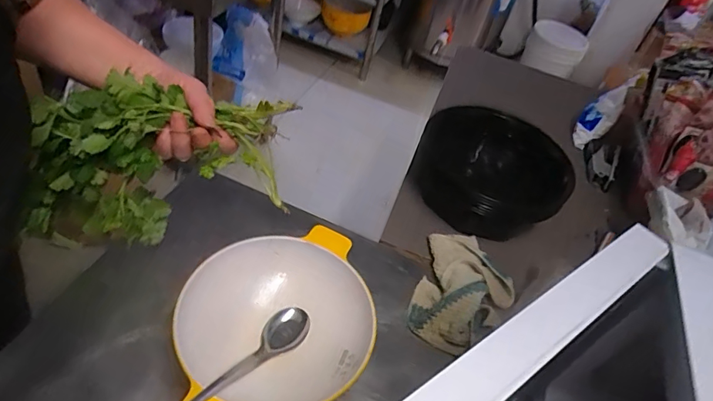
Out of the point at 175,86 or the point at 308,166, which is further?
the point at 308,166

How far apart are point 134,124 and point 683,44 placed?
2.869 feet

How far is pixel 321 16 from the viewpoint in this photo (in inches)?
95.48

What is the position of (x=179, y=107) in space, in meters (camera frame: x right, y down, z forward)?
(-0.170, -0.089, 0.449)

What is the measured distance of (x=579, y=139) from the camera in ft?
3.03

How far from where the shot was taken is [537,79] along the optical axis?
1.14 metres

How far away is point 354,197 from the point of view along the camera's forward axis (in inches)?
71.74

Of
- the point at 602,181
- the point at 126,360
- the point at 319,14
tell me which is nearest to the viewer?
the point at 126,360

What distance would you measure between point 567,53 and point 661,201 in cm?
220.9

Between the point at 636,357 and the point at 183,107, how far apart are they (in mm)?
490

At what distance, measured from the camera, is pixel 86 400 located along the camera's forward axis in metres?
0.43

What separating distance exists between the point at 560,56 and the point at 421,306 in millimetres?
2464

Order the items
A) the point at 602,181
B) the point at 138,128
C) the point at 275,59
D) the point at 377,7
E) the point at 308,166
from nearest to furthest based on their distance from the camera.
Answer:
the point at 138,128 < the point at 602,181 < the point at 275,59 < the point at 308,166 < the point at 377,7

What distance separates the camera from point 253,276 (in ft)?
1.76

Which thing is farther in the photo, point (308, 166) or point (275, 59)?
point (308, 166)

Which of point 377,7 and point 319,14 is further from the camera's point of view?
point 319,14

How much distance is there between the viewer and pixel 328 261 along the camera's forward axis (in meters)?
0.53

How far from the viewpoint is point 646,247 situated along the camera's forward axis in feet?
1.17

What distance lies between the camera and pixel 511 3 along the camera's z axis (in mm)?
2390

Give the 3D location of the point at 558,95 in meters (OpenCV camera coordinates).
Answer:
(0.497, -0.258, 1.152)

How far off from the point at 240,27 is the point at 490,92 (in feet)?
2.94

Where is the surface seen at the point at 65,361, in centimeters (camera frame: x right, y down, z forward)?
(-28.1, 15.6, 45.1)

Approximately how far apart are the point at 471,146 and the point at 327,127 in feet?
4.03
